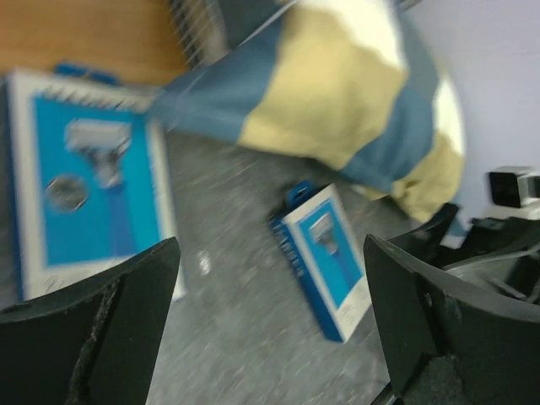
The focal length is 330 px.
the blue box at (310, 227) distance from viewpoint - 17in
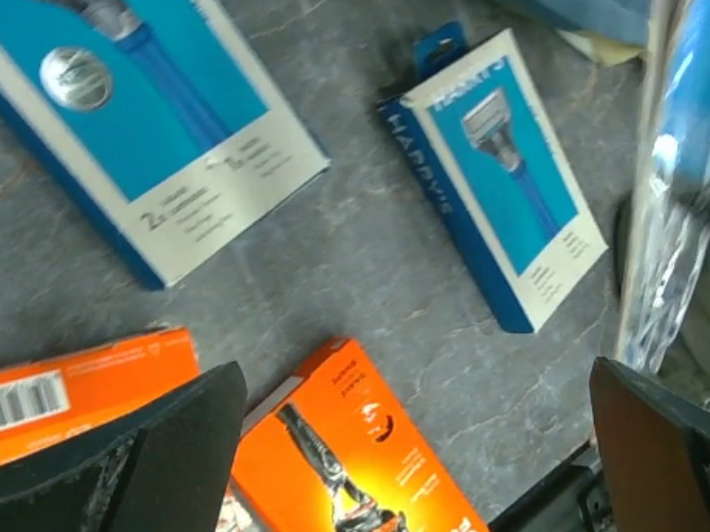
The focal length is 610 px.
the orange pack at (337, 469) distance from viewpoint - 14in
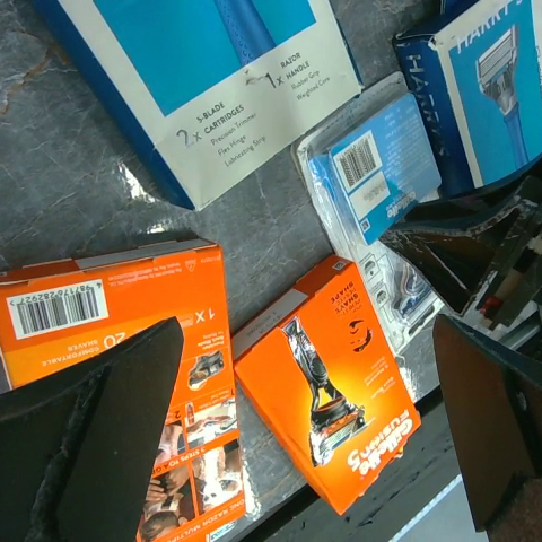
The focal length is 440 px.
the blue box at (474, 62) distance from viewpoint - 11in
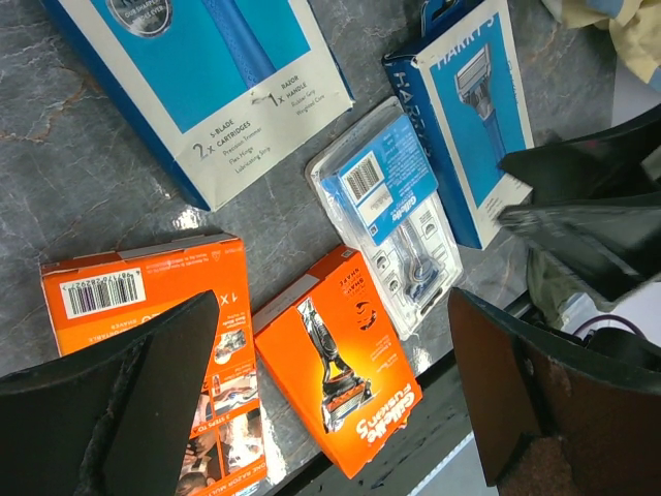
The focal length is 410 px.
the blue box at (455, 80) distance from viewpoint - 12in
